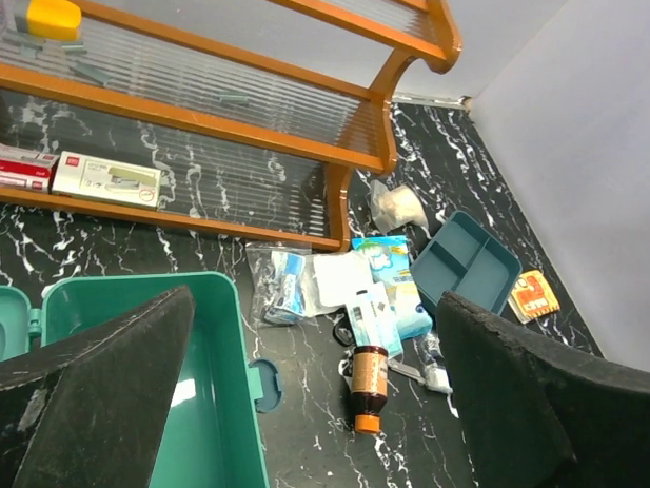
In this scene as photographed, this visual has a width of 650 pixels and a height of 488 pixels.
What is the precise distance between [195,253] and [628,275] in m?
0.76

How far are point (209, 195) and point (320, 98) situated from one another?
201mm

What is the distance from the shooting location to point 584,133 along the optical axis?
0.80 m

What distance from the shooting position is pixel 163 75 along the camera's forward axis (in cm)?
44.2

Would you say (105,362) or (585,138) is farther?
(585,138)

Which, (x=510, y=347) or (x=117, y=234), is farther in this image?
(x=117, y=234)

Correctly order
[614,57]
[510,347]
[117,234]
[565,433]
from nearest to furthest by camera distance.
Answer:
1. [565,433]
2. [510,347]
3. [117,234]
4. [614,57]

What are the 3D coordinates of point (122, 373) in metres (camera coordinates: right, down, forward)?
(-0.048, 0.031, 0.097)

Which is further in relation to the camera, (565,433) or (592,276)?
(592,276)

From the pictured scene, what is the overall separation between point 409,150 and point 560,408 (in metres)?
0.78

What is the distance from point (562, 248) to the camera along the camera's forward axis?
85.4 centimetres

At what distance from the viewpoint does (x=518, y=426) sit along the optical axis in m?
0.09

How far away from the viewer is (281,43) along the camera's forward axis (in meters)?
0.70

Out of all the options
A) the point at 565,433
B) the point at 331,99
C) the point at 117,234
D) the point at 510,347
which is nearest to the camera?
the point at 565,433

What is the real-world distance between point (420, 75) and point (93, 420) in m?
0.93

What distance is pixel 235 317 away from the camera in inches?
15.07

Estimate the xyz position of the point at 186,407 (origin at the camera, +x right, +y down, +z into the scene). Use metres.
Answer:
(-0.146, 0.173, 0.432)

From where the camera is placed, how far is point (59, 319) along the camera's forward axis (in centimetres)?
34.9

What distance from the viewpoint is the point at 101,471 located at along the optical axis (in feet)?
0.29

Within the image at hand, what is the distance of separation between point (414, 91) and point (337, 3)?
0.55m

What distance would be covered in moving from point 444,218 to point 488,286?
0.464 ft

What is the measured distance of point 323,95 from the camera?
0.54 m

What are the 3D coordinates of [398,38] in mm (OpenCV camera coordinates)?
(72, -200, 402)
